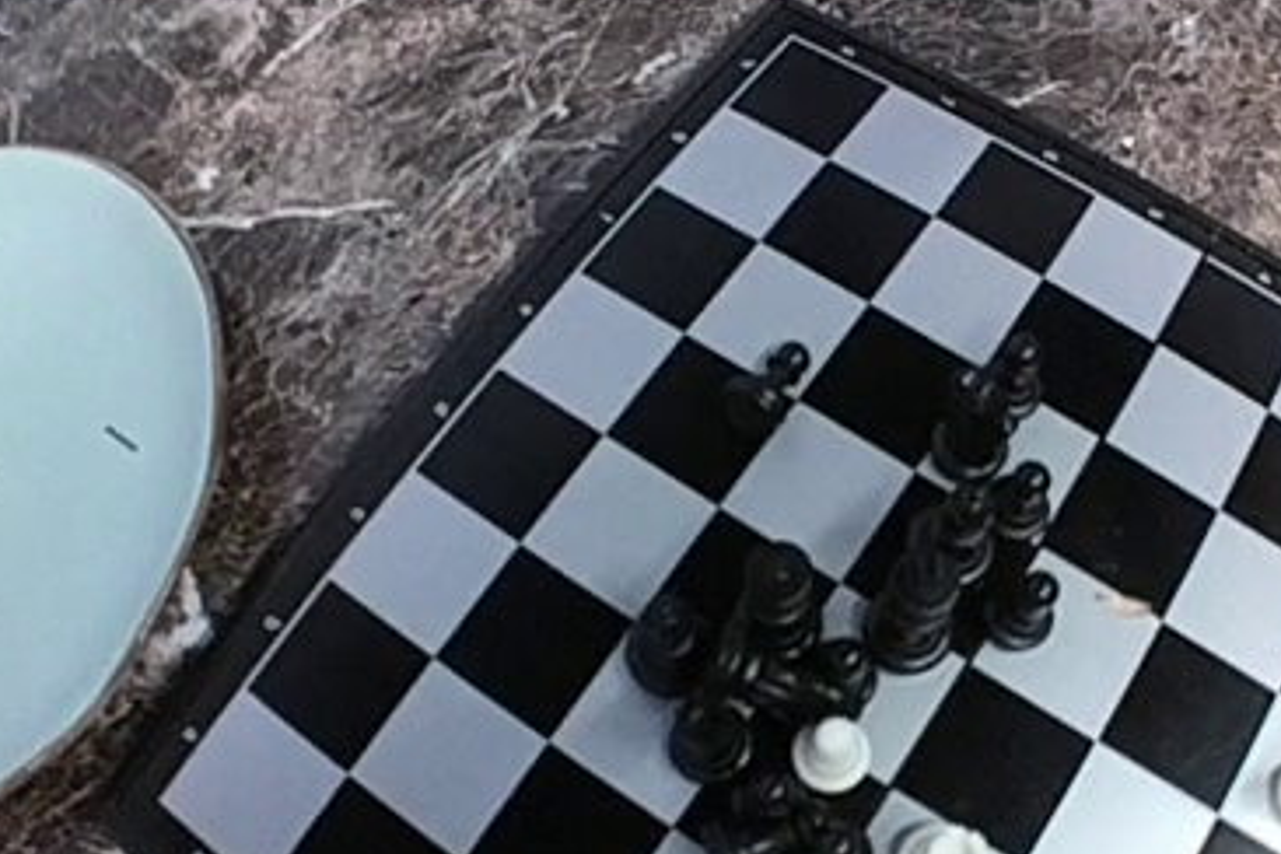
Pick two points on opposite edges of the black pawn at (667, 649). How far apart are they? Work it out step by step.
Real span ~ 1.9 cm
Edge pixels: (644, 688), (691, 610)
Span in pixels = sqrt((691 - 644)**2 + (688 - 610)**2) = 91 px
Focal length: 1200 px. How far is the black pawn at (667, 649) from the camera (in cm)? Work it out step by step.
Distance from the camera = focal length * real span / span in pixels = 1200 * 1.9 / 91 = 25.1 cm
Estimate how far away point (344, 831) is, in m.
0.234
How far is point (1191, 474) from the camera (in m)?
0.269
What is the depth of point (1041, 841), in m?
0.236
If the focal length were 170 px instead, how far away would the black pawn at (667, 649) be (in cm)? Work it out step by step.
Distance from the camera = focal length * real span / span in pixels = 170 * 1.9 / 91 = 3.5 cm
